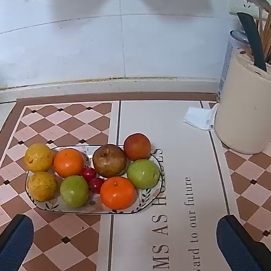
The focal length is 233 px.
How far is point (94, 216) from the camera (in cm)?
42.2
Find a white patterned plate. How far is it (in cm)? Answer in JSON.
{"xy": [47, 205], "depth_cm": 42.2}
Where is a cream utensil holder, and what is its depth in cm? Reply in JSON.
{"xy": [254, 110], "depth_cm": 40.6}
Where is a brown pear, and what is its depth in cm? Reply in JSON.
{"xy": [110, 160], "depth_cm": 42.7}
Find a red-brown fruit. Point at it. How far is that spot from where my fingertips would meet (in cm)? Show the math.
Where the fingertips would meet: pixel (125, 215), depth ≈ 12.9 cm
Red-brown fruit: pixel (137, 146), depth ≈ 43.2 cm
Forward = object depth - fingertip depth = 43.2 - 12.9 = 30.3 cm
Right of the fingertips ≈ 2.4 cm
Down from the fingertips ≈ -4.6 cm
Distance = sqrt(forward^2 + right^2 + down^2) = sqrt(30.3^2 + 2.4^2 + (-4.6)^2) = 30.7 cm
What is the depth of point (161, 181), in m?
0.43
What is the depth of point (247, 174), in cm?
45.8
